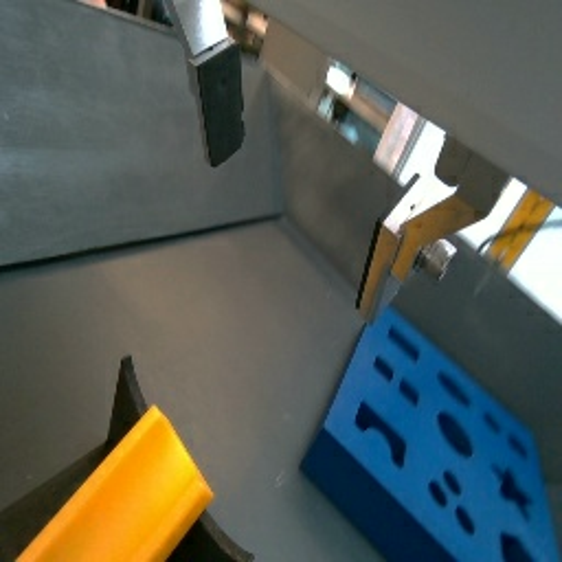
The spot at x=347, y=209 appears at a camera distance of 57.9 centimeters.
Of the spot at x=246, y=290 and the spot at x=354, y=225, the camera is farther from the spot at x=354, y=225.
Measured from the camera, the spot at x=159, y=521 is 17.3 centimeters away.
